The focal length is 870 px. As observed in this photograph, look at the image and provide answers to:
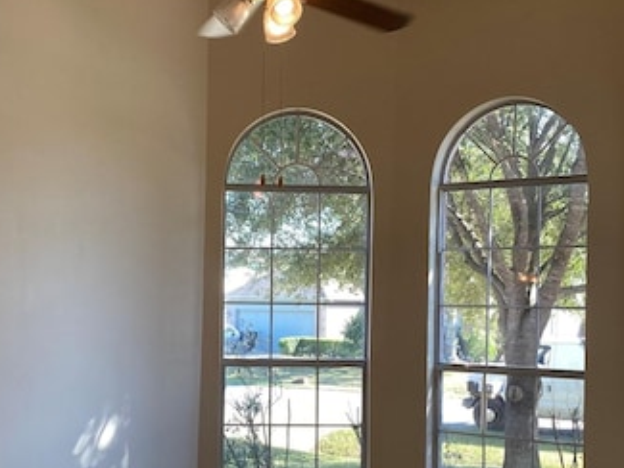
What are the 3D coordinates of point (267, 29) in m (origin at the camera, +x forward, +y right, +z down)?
(2.62, -0.13, -0.60)

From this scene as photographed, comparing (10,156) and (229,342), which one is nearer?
(10,156)

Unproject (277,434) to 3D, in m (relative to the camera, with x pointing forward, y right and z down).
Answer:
(4.79, -0.19, 1.13)

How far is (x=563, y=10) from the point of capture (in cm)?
451

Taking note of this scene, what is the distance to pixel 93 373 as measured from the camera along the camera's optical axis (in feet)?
13.4

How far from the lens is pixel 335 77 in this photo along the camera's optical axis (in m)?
4.90

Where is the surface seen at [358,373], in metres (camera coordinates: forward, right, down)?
(4.84, 0.26, 0.79)

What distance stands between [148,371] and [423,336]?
4.89 ft

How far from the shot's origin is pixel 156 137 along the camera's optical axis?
454cm

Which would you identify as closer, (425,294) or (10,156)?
(10,156)

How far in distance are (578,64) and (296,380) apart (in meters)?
2.21

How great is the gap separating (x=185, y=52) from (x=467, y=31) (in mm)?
1512

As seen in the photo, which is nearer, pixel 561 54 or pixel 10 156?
pixel 10 156

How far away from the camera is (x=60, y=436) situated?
12.8ft

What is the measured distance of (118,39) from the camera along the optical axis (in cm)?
433

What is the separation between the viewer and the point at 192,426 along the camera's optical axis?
466 centimetres

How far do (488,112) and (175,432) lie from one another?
2.41 meters

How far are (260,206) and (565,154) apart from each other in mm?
1646

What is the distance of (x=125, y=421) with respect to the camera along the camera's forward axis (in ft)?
14.0

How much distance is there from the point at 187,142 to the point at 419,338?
165 cm

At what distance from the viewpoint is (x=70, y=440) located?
156 inches
